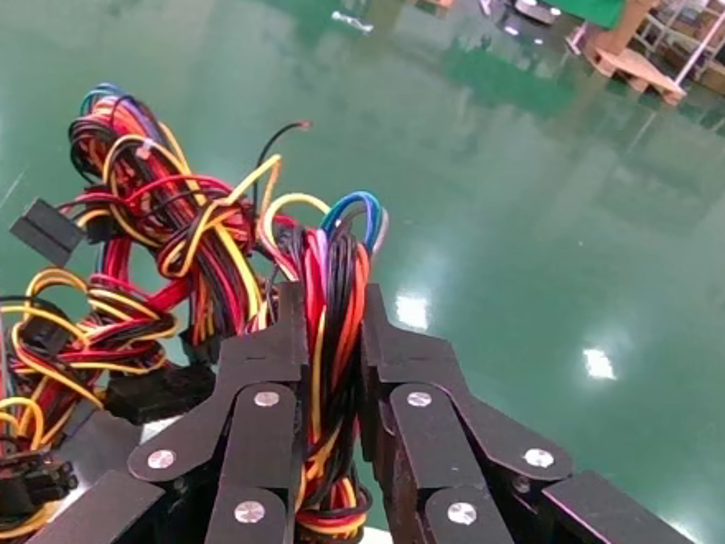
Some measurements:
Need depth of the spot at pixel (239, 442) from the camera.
10 centimetres

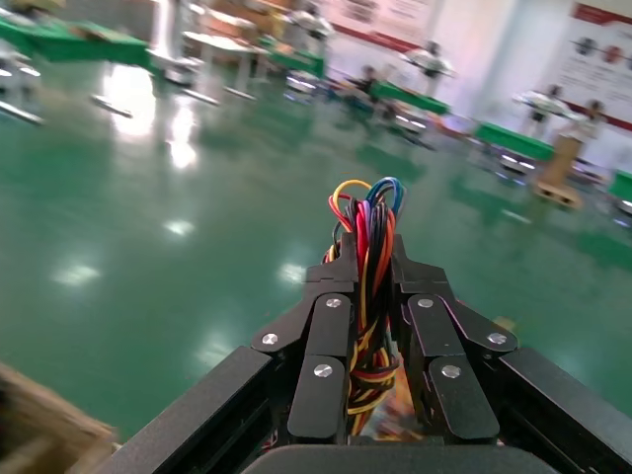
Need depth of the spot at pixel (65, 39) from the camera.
302 centimetres

